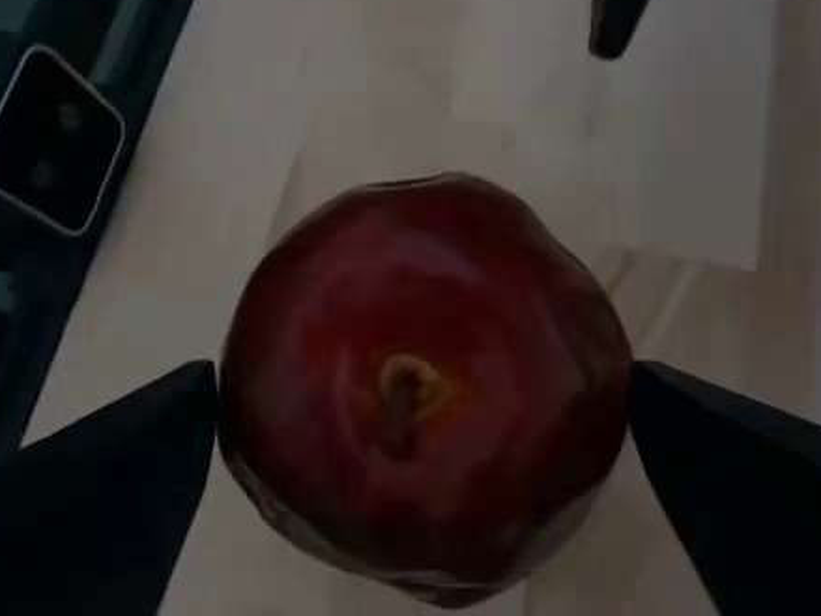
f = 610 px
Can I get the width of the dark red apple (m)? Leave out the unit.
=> 0.066
